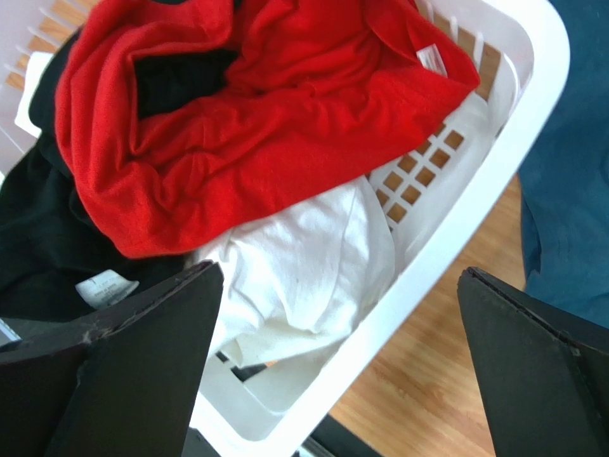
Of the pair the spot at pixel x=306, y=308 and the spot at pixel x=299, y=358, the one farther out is the spot at pixel x=299, y=358.
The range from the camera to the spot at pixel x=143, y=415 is 9.8 cm.
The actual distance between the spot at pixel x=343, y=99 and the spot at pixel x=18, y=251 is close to 22.3 cm.
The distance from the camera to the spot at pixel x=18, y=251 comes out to 25.1 cm.
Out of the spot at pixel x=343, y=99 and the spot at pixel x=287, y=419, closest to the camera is the spot at pixel x=287, y=419.
